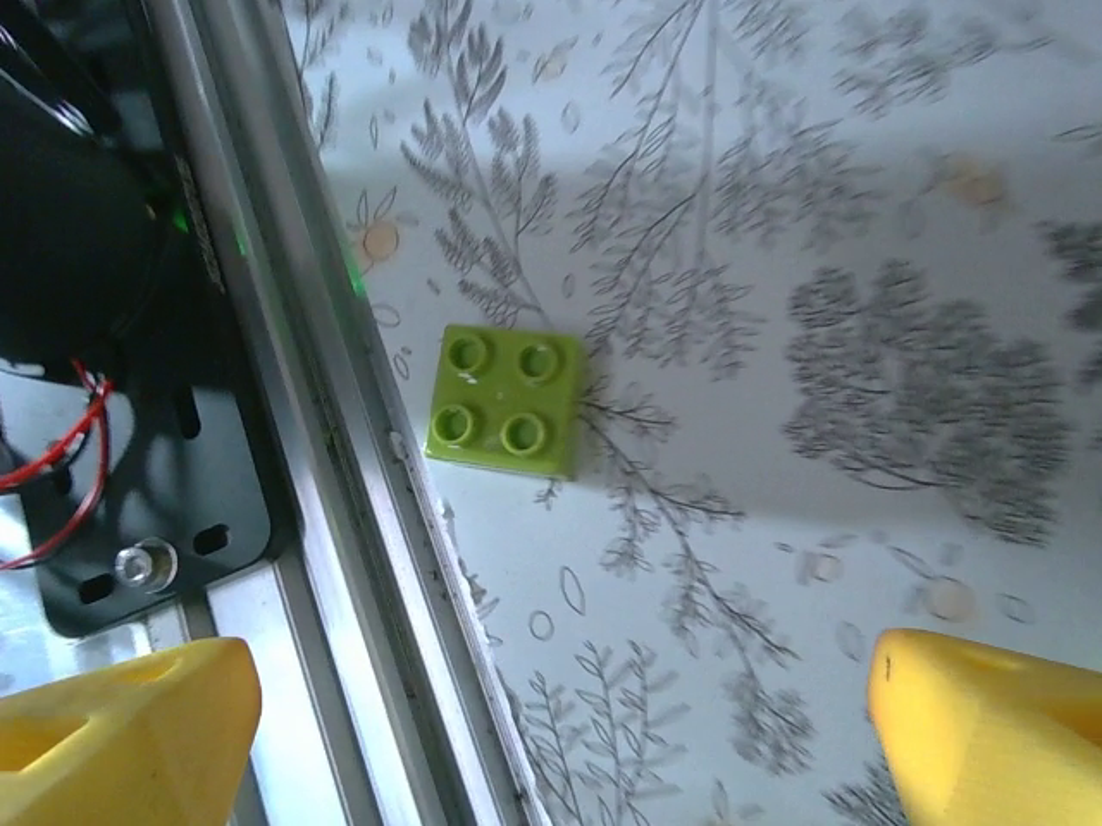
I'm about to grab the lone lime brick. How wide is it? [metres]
I'd estimate 0.033m.

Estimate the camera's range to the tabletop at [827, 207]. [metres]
I'd say 0.164m.

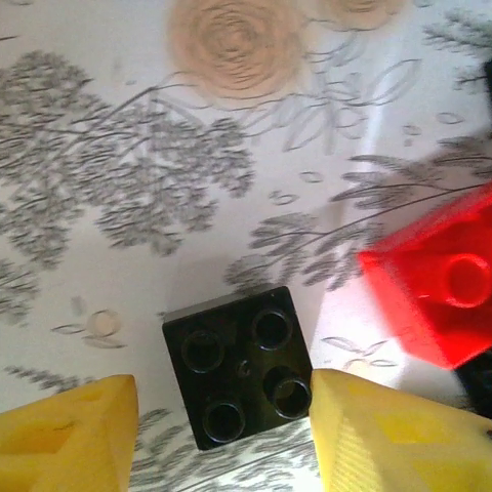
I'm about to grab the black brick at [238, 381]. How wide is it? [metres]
I'd estimate 0.031m.

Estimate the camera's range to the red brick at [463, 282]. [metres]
I'd say 0.097m.

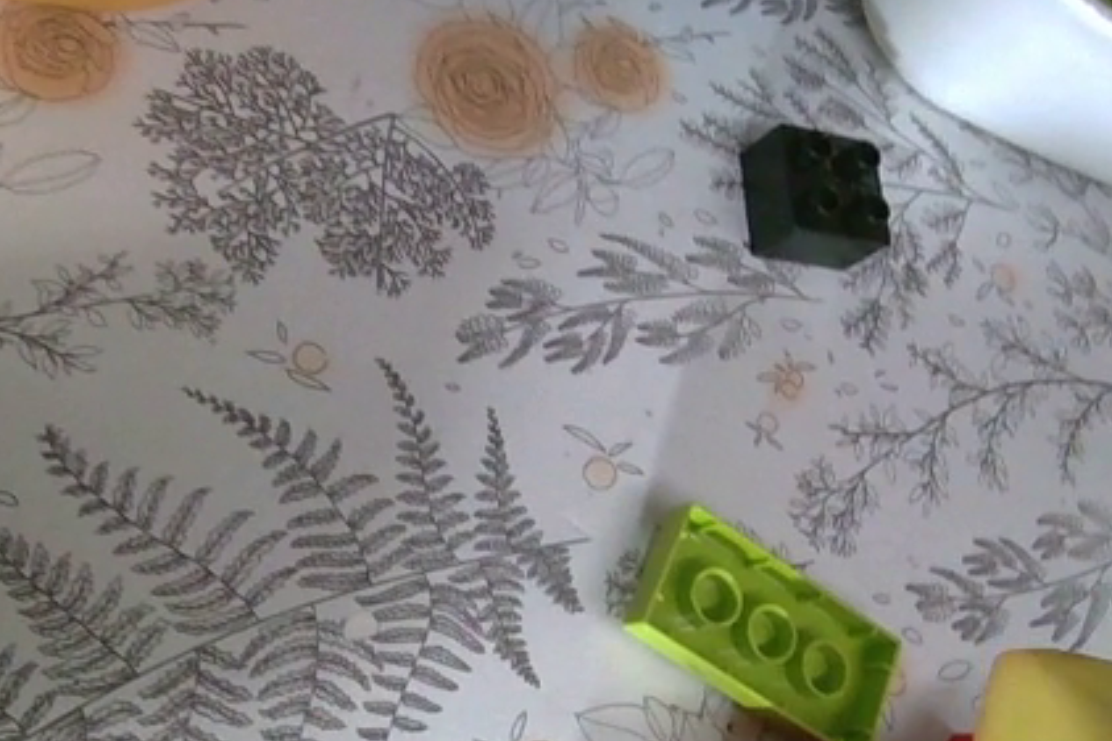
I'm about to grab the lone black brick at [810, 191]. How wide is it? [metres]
I'd estimate 0.037m.

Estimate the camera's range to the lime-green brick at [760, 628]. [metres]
I'd say 0.236m.

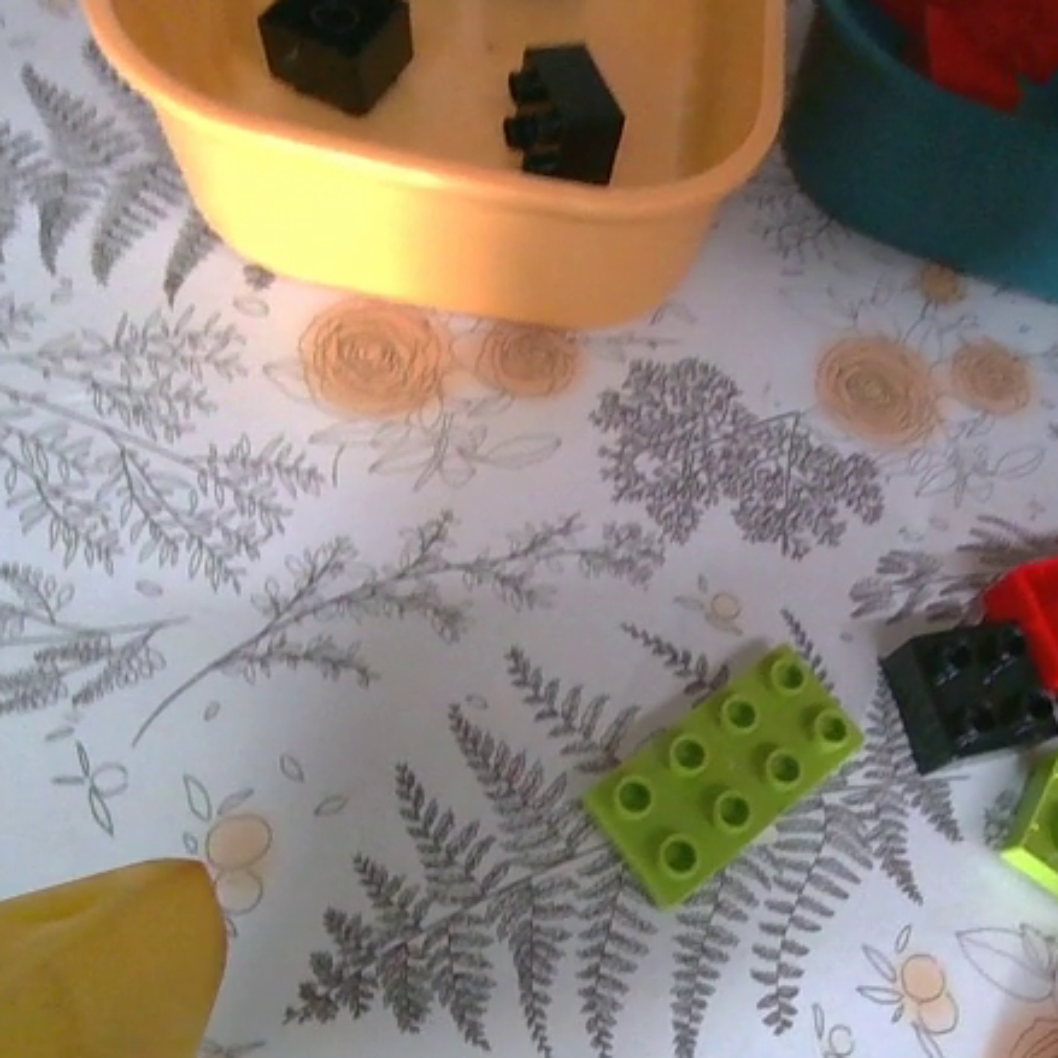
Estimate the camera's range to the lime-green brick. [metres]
I'd say 0.215m.

